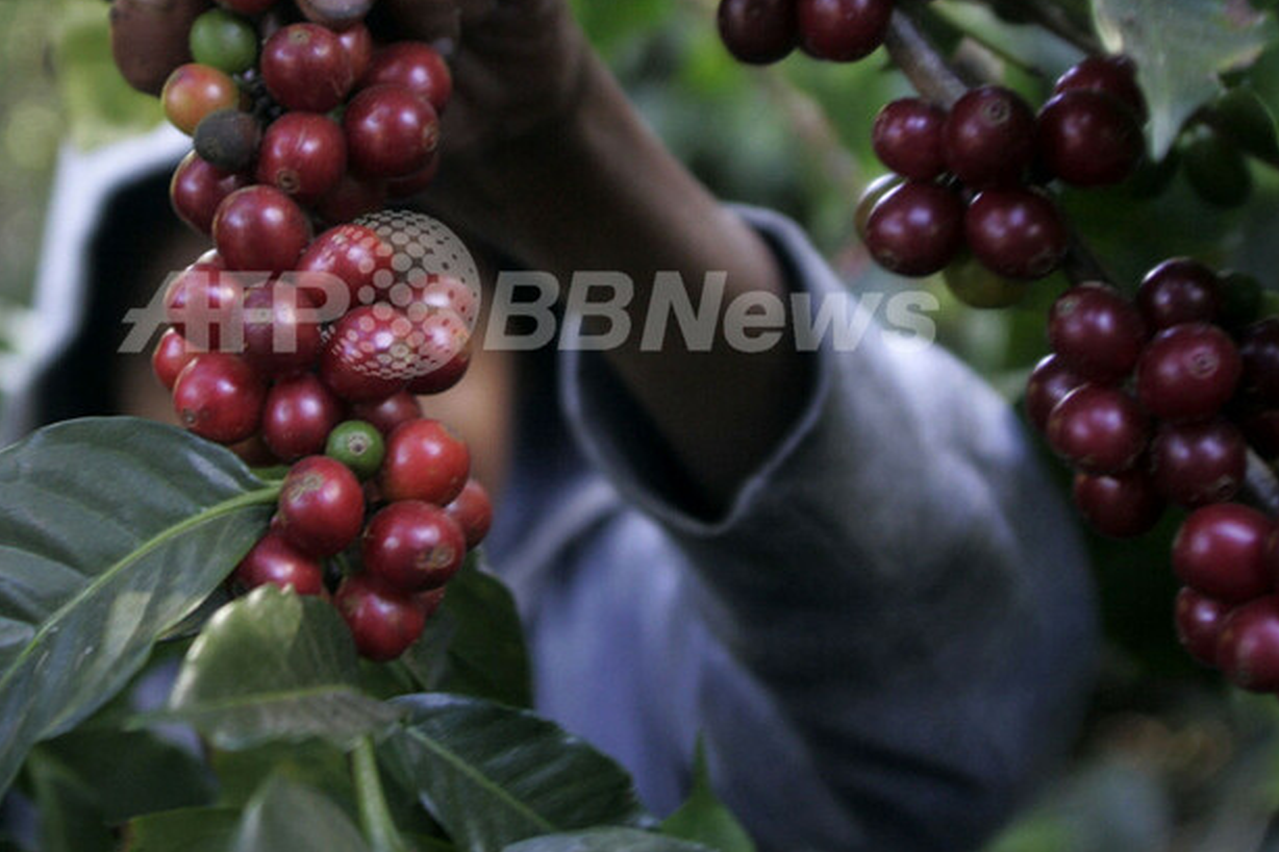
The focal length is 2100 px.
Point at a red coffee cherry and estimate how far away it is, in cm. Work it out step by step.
Position in the image: (411, 546)
Opposite edges: (363, 542), (465, 550)
Size in pixels = √((465 − 363)² + (550 − 542)²) = 102 px
Physical size ≈ 1.5 cm
Depth = focal length × physical size ÷ size in pixels = 2100 × 1.5 ÷ 102 = 30.9 cm
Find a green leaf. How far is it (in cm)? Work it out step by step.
Position in the image: (503, 773)
Opposite edges: (382, 740), (642, 811)
Size in pixels = √((642 − 382)² + (811 − 740)²) = 270 px
Physical size ≈ 4.1 cm
Depth = focal length × physical size ÷ size in pixels = 2100 × 4.1 ÷ 270 = 31.9 cm
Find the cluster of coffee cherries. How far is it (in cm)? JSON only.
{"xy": [319, 284], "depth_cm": 31.2}
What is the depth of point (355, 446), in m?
0.313
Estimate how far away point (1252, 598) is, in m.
0.308
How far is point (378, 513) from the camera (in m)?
0.316
